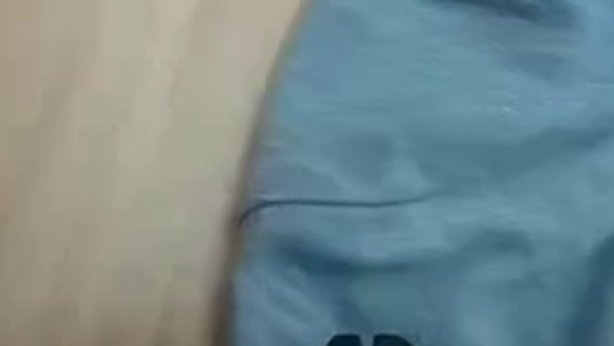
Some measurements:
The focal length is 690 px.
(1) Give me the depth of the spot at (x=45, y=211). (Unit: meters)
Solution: Close to 0.120 meters.
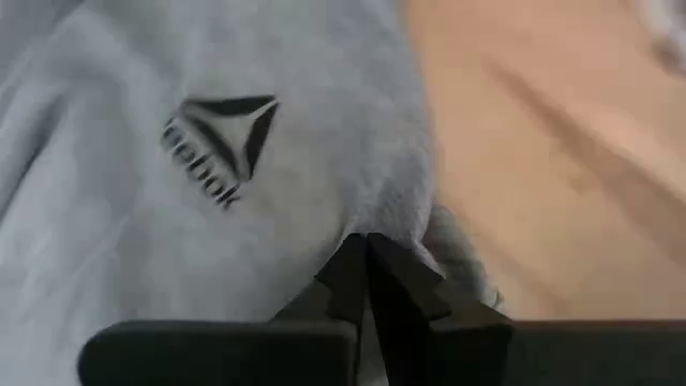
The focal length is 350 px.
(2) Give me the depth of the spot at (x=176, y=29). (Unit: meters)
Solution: Close to 0.134 meters.
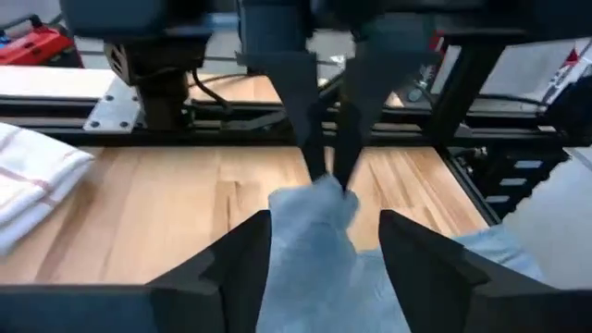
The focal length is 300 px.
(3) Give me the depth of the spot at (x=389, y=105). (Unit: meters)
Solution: Close to 0.450 meters.
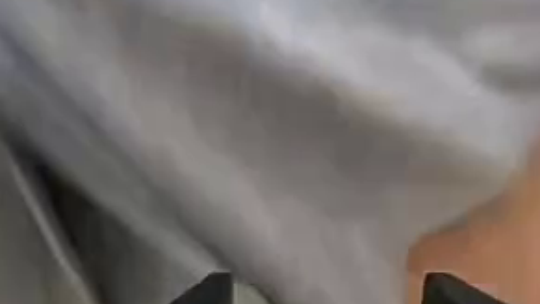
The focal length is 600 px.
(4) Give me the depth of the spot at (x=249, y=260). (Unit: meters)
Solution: Close to 0.189 meters.
